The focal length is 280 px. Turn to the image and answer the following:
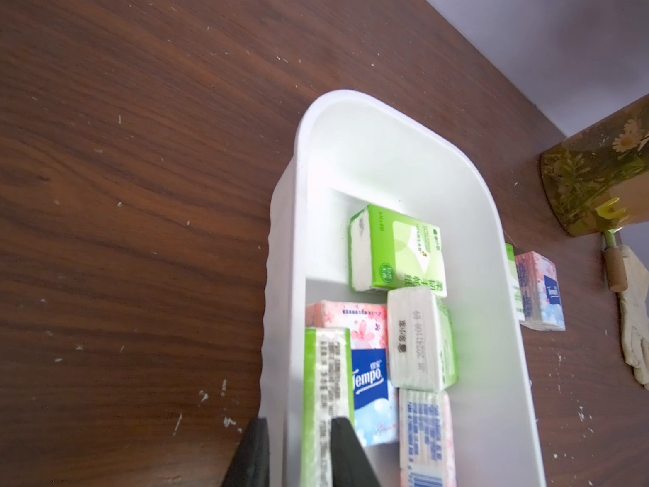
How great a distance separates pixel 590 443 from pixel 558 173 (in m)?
0.334

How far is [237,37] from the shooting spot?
209mm

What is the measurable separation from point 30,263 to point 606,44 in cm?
69.5

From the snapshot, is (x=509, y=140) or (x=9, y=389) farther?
(x=509, y=140)

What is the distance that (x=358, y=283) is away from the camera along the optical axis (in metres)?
0.185

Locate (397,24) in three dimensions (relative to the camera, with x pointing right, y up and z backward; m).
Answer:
(0.082, 0.231, -0.342)

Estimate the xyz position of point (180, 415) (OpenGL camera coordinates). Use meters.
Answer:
(-0.070, -0.078, -0.126)

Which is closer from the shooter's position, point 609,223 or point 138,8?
point 138,8

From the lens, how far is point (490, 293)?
0.199 meters

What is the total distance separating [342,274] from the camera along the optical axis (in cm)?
19.4

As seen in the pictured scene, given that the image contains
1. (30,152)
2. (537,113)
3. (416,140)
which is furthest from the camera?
(537,113)

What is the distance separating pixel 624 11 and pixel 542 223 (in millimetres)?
280

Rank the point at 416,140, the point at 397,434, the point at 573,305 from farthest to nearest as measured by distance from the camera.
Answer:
1. the point at 573,305
2. the point at 416,140
3. the point at 397,434

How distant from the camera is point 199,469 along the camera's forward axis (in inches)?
4.86

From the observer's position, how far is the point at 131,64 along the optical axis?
0.526 ft

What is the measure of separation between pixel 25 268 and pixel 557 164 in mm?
586

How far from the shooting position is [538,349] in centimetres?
32.7

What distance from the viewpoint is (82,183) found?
131 millimetres

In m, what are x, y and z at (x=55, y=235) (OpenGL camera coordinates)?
(-0.122, 0.003, -0.119)

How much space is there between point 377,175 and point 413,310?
0.324 feet

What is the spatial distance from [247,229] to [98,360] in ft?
0.315

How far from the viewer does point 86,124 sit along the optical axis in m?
0.139

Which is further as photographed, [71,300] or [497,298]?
[497,298]
